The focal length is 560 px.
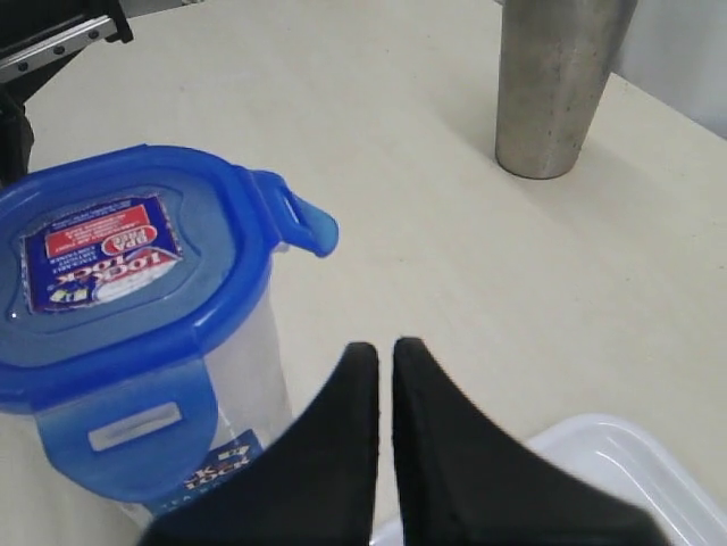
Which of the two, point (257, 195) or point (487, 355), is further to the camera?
point (487, 355)

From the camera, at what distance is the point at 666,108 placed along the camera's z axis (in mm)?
492

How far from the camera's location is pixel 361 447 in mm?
74

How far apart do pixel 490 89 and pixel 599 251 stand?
212mm

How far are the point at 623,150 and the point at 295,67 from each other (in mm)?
318

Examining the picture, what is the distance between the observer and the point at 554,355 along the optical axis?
1.062 feet

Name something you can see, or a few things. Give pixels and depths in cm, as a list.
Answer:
- lid (119, 257): 14.0 cm

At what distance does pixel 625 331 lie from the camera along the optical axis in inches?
13.26

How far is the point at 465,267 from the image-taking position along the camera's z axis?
369 mm

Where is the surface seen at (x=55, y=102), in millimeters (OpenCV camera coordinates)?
(-299, -142, 551)

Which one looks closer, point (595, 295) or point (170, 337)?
point (170, 337)

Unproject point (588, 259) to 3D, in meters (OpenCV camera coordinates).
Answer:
(0.150, 0.007, 0.372)

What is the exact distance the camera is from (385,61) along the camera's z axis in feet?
1.861

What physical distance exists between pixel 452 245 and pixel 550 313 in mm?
79

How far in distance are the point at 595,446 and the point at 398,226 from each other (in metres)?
0.186

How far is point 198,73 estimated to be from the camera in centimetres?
57.1

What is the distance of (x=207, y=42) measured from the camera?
2.032ft

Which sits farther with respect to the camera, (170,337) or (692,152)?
(692,152)
